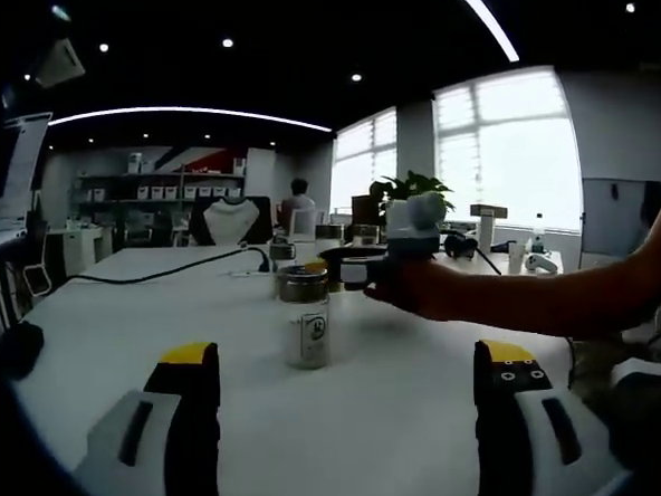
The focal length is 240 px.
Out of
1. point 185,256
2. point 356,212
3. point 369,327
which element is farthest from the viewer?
point 356,212

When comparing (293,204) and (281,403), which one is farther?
(293,204)

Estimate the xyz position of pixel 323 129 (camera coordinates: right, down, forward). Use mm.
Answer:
(-161, -2139, 3856)

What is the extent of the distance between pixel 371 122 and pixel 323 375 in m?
4.018

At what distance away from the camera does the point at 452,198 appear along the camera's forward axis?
234.0 cm

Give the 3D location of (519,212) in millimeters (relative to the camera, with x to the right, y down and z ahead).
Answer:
(1799, -330, 1688)

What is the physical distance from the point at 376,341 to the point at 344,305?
11.9cm

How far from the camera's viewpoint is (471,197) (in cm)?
213.5

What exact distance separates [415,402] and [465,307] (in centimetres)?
11.6

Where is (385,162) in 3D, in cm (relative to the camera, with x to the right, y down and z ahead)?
(80.6, -126.6, 324.6)

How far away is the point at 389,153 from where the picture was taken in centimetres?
317.9

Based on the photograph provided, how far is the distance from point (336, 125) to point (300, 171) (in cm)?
164.0

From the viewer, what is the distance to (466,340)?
0.227 m

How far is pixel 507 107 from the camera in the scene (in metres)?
1.587

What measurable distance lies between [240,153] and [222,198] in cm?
429.2

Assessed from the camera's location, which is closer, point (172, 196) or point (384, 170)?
point (384, 170)

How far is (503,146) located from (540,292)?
2.463 m

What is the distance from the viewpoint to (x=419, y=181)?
0.926 m

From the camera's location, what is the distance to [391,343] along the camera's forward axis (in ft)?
0.781

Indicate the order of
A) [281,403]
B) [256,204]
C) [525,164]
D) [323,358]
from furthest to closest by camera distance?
[525,164] > [256,204] > [323,358] > [281,403]

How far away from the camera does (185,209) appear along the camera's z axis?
13.379ft

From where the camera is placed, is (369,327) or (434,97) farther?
(434,97)

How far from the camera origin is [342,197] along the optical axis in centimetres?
417.9
